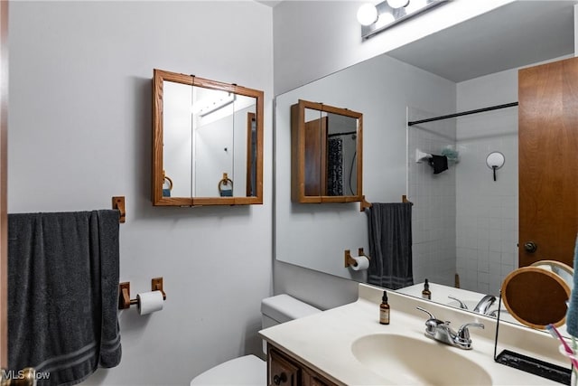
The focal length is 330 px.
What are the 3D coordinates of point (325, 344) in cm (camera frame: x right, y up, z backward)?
(12, -50, -107)

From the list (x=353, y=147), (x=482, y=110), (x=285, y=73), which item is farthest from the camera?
(x=285, y=73)

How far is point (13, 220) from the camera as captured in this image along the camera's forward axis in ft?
4.07

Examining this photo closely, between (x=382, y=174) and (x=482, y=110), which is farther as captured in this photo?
(x=382, y=174)

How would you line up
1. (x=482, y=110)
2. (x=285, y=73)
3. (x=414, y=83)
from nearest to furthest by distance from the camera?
1. (x=482, y=110)
2. (x=414, y=83)
3. (x=285, y=73)

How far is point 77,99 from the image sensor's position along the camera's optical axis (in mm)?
1438

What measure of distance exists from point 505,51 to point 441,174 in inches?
17.5

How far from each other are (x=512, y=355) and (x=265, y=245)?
1.34m

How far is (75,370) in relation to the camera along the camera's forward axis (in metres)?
1.32

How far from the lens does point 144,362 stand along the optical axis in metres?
1.59

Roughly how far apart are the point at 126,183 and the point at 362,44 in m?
1.29

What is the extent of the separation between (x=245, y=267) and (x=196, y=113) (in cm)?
91

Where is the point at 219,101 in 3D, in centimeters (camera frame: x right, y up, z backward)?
(-38, 49, -176)

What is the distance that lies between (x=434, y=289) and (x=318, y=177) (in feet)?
2.64

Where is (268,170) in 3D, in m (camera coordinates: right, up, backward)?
(-0.13, 0.14, -2.03)

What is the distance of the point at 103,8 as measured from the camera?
1.50 m

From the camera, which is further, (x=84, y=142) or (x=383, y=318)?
(x=84, y=142)

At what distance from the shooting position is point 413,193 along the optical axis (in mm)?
1284

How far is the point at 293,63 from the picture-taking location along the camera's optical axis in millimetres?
1913

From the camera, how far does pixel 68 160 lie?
4.63 ft

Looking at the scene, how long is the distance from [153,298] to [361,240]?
1005 mm

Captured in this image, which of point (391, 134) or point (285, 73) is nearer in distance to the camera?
point (391, 134)

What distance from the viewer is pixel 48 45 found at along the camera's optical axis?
1.38m
